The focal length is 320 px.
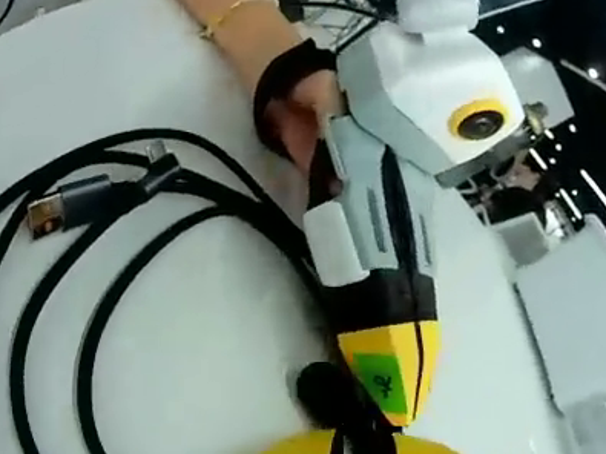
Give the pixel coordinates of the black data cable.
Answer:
(19, 355)

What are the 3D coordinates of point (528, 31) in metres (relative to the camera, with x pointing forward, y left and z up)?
(3.424, -3.131, 3.233)

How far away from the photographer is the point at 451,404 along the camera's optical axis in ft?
0.612

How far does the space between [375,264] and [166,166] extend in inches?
3.38

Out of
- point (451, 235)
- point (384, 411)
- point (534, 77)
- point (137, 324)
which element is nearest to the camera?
point (137, 324)

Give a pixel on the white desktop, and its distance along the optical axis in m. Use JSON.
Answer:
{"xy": [189, 368], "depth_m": 0.094}

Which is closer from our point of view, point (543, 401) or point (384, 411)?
point (384, 411)

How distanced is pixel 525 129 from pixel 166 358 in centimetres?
59.3

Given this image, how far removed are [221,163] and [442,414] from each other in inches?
7.98

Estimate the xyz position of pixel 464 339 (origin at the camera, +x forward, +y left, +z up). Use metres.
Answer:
(0.262, -0.149, -0.104)

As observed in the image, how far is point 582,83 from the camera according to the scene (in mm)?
3001

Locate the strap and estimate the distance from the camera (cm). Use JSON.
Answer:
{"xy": [324, 393], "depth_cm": 11.6}

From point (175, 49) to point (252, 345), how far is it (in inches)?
7.65

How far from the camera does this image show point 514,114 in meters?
0.116

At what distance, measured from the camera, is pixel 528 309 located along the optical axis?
599 millimetres

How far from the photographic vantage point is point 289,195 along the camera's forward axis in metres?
0.191

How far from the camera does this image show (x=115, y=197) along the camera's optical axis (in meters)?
0.100

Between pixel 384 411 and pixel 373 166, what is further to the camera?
pixel 373 166

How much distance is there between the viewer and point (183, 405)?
0.084 m

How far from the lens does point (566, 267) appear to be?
556 mm
